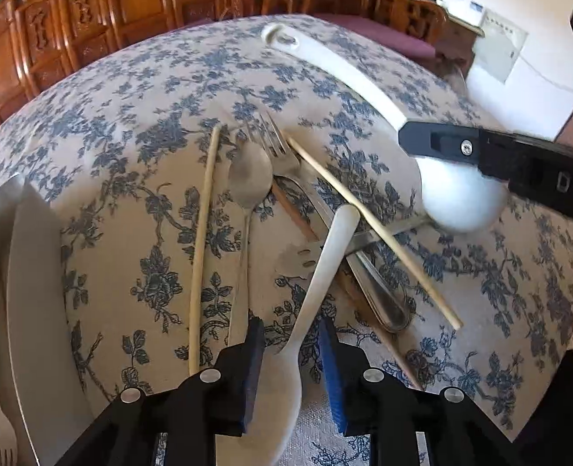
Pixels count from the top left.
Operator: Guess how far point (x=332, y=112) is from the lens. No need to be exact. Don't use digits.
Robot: twenty-four centimetres
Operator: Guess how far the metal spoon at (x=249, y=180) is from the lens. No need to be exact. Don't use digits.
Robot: eighteen centimetres
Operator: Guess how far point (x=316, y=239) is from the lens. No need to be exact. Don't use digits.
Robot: sixteen centimetres
